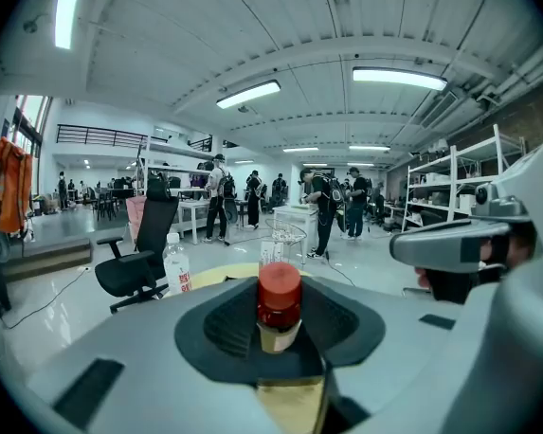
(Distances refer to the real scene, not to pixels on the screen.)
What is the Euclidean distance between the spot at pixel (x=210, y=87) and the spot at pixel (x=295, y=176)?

about 141.9 inches

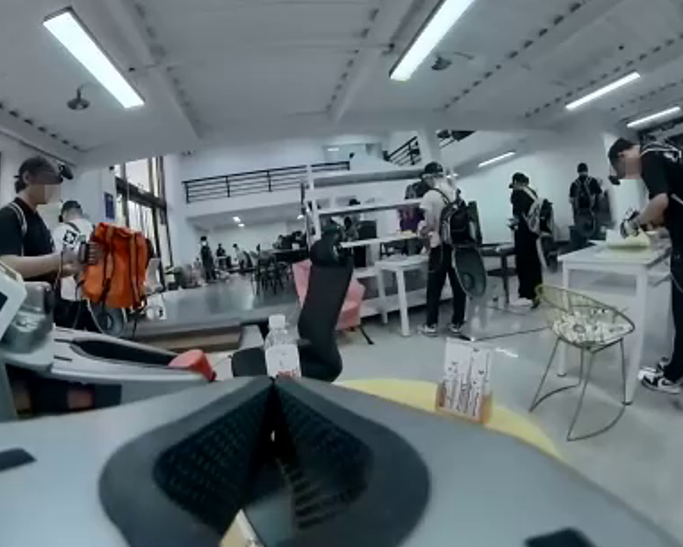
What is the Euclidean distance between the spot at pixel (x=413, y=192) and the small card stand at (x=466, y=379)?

about 139.0 inches

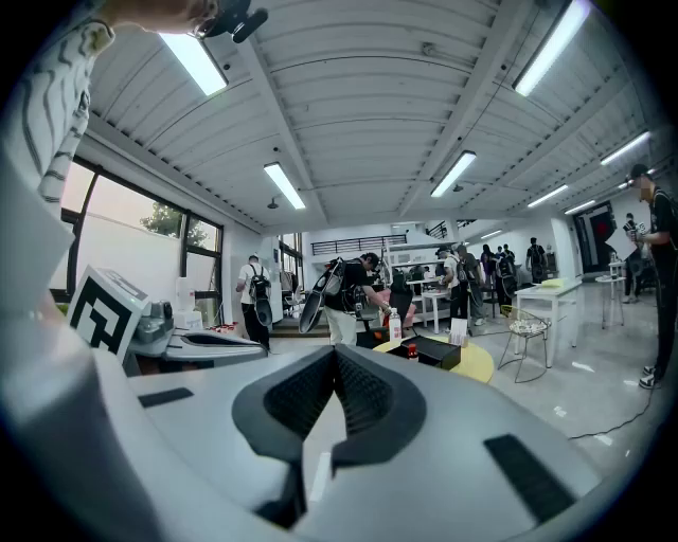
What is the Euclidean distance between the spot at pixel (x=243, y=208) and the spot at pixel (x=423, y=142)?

about 143.6 inches

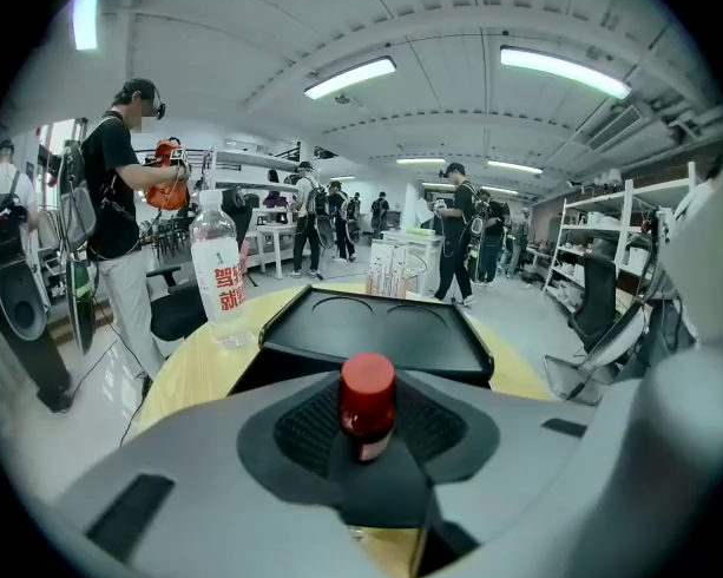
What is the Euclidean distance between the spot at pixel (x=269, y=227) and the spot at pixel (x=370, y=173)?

about 144.3 inches

